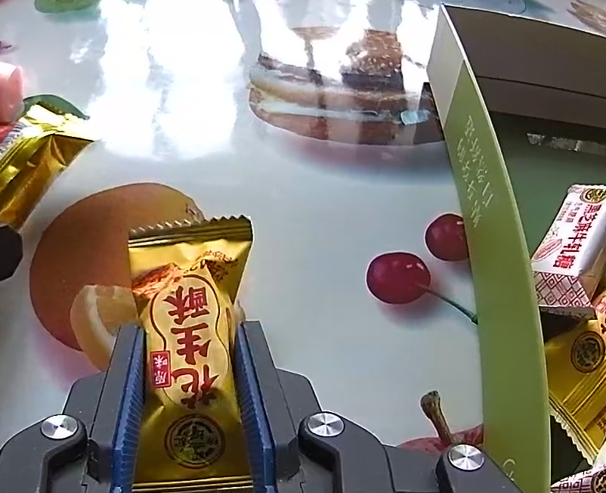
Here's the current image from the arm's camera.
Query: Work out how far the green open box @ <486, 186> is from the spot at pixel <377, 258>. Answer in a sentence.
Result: That's roughly 0.042 m.
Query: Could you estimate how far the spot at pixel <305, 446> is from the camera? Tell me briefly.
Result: About 0.078 m.
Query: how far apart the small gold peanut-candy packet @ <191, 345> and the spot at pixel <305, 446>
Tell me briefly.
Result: Close to 0.042 m.
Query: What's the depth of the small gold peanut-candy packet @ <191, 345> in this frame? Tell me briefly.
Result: Close to 0.107 m.
